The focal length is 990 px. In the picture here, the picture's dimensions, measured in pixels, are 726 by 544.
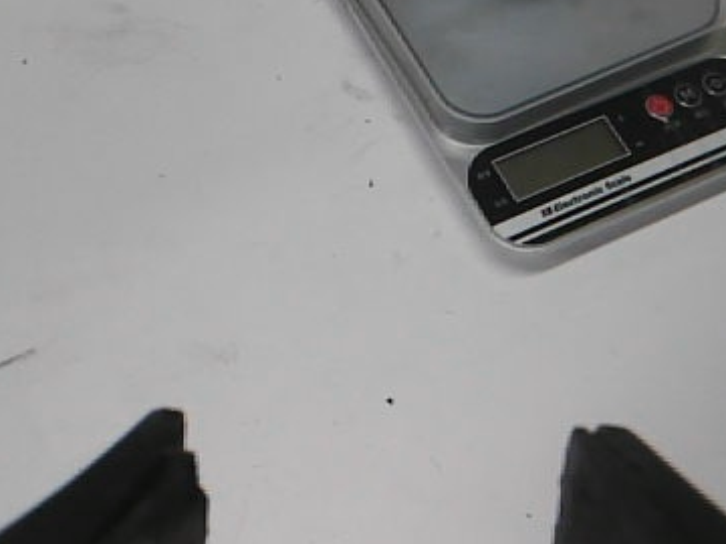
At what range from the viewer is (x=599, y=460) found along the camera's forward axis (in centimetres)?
10.8

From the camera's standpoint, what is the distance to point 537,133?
0.40 metres

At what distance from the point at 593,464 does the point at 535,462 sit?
0.26m

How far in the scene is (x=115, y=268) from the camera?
0.40 metres

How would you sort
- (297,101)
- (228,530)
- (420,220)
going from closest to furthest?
1. (228,530)
2. (420,220)
3. (297,101)

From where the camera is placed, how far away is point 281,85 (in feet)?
1.44

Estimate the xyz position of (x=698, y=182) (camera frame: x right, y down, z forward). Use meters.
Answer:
(0.136, -0.036, 0.398)

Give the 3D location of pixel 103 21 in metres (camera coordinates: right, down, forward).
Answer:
(-0.117, -0.114, 0.453)

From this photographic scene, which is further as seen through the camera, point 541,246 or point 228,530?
point 541,246

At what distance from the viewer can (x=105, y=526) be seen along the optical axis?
0.297 feet

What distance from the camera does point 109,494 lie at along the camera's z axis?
97 millimetres

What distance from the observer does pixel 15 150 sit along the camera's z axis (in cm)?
42.1

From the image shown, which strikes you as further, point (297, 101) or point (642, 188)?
point (297, 101)

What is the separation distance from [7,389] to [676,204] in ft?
0.90

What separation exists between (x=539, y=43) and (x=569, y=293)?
104 mm

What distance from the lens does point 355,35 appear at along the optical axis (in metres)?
0.45

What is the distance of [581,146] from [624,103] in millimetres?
29

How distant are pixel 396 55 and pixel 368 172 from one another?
0.165 ft

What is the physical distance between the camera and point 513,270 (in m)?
0.40

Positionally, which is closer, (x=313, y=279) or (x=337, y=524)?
(x=337, y=524)

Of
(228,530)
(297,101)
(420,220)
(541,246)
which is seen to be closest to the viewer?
(228,530)

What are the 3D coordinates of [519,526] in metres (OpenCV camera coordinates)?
(0.056, 0.091, 0.352)
